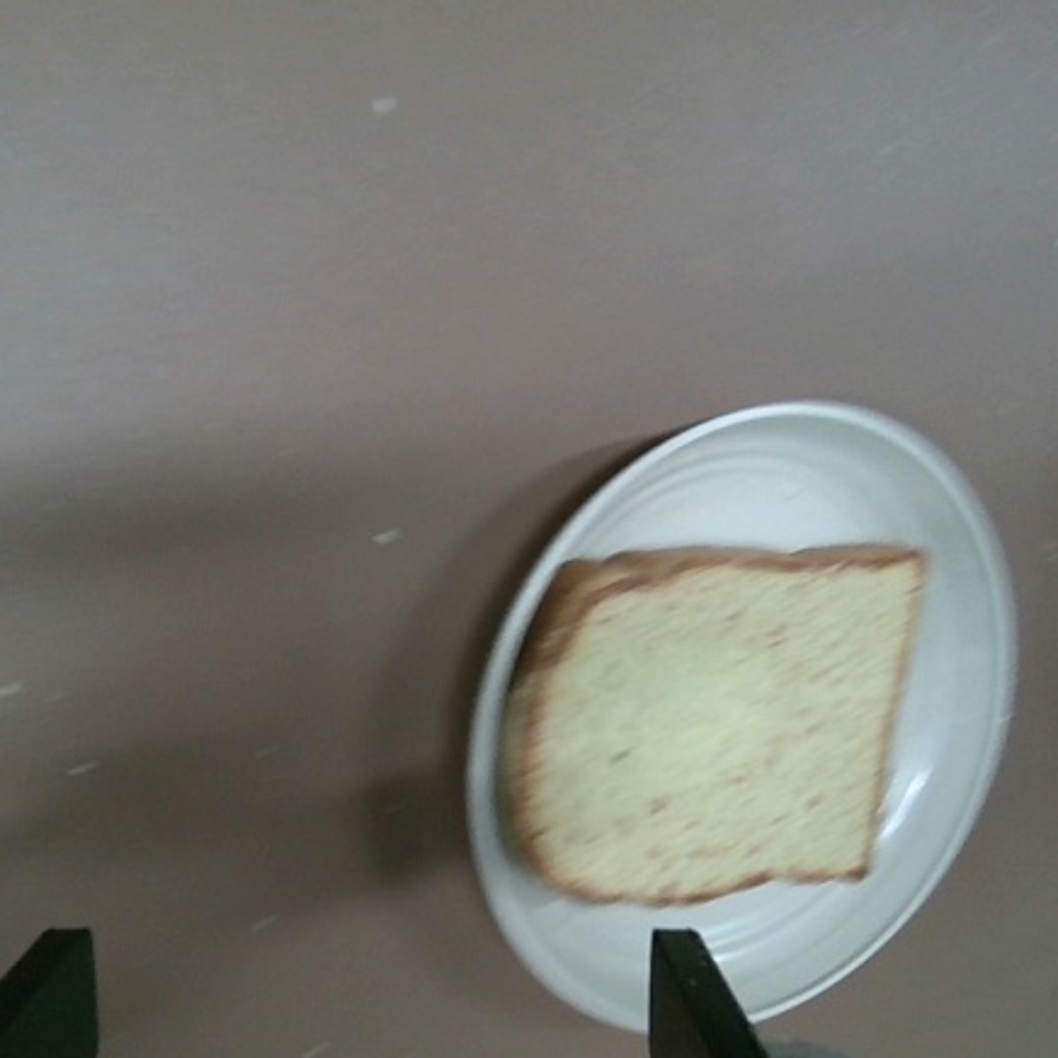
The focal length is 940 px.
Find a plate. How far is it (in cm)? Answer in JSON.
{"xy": [971, 729], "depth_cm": 33.8}
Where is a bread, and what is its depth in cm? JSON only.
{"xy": [719, 719], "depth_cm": 30.6}
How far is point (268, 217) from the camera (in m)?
0.233
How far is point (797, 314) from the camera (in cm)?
29.7
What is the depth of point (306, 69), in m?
0.230
